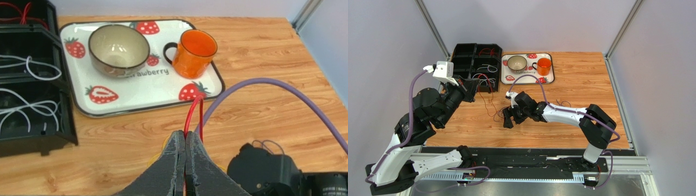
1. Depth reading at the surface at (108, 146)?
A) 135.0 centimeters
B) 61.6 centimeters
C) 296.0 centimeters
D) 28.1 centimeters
B)
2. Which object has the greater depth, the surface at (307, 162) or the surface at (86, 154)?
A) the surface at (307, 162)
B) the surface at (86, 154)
A)
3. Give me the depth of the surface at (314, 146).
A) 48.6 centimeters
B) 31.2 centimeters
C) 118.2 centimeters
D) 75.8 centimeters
D)
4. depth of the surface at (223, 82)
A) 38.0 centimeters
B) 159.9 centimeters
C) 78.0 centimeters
C)
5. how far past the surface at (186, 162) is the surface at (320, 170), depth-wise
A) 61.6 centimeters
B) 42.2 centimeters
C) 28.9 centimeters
A)
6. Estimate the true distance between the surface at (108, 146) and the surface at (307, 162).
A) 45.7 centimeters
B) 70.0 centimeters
A)
